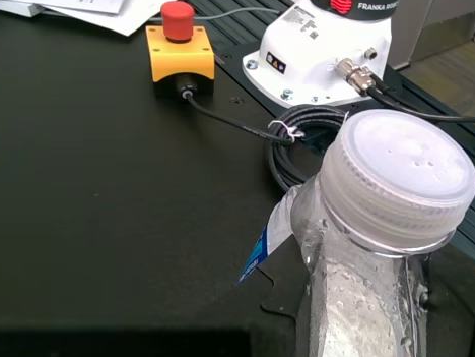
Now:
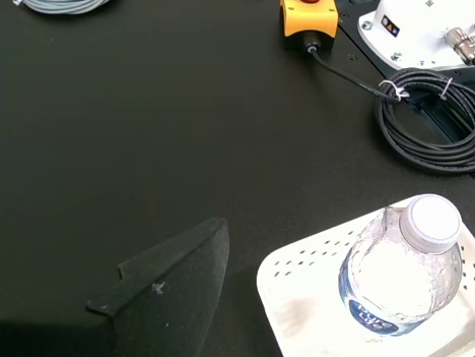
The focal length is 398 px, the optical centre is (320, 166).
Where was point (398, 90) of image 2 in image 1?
[290, 129]
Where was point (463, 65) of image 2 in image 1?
[359, 97]
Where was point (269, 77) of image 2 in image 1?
[135, 131]
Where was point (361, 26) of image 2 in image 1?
[246, 66]
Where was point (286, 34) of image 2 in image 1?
[155, 79]
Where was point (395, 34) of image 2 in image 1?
[282, 70]
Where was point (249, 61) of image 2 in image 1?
[110, 114]
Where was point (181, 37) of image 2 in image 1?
[18, 92]
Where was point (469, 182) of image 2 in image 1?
hidden
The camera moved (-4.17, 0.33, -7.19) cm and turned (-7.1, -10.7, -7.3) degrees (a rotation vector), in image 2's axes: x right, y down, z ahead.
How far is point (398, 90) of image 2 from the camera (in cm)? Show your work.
Match in image 1: (290, 129)
Lens distortion: small
With the camera's turn undone = (290, 129) rotated by (7.1, 10.7, 7.3) degrees = (373, 79)
Parallax in x = 373 - 398 = -25 px
Pixels from centre = 373 - 320 = 53 px
Depth = (focal length × move right - pixels from centre × move ahead) / parallax = (398 × (-4.17) - 53 × (-7.19)) / (-25) = (-1659.66 - (-381.07)) / (-25) = -1278.59 / (-25) = 51.1 cm
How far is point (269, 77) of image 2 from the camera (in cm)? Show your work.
Match in image 1: (135, 131)
Lens distortion: small
With the camera's turn undone = (135, 131) rotated by (7.1, 10.7, 7.3) degrees = (225, 67)
Parallax in x = 225 - 269 = -44 px
Pixels from centre = 225 - 320 = -95 px
Depth = (focal length × move right - pixels from centre × move ahead) / parallax = (398 × (-4.17) - (-95) × (-7.19)) / (-44) = (-1659.66 - 683.05) / (-44) = -2342.71 / (-44) = 53.2 cm
